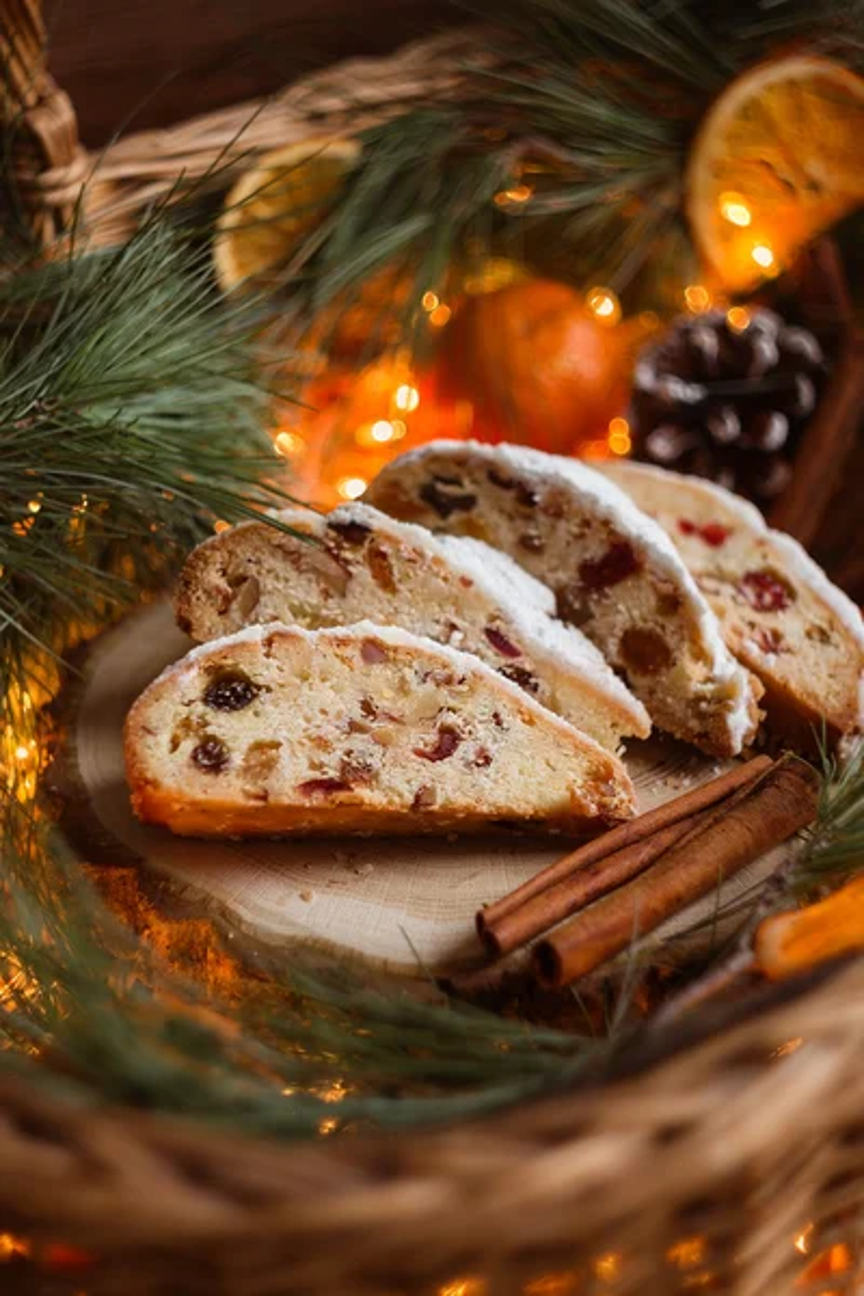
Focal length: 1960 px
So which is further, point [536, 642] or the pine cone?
the pine cone
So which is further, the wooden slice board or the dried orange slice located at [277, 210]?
the dried orange slice
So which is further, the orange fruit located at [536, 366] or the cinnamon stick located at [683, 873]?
the orange fruit
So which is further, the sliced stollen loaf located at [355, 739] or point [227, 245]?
point [227, 245]
